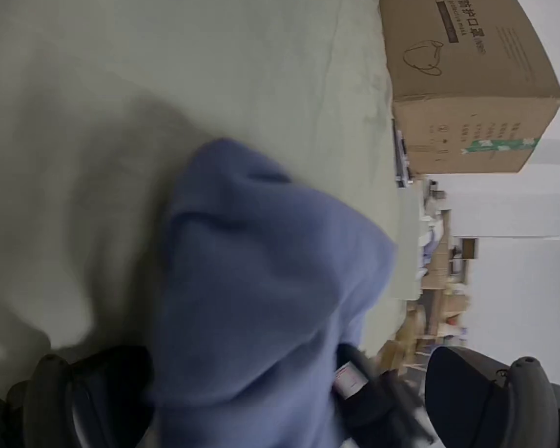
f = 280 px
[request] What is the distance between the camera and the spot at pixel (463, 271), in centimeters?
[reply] 252.1 centimeters
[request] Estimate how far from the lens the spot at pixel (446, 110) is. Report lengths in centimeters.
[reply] 60.7 centimeters
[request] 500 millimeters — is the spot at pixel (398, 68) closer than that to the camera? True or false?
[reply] false
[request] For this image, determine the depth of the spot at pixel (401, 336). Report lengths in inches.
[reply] 57.7 inches
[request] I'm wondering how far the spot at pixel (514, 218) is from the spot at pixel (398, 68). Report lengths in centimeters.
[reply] 280.2 centimeters
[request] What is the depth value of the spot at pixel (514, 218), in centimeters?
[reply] 230.7 centimeters
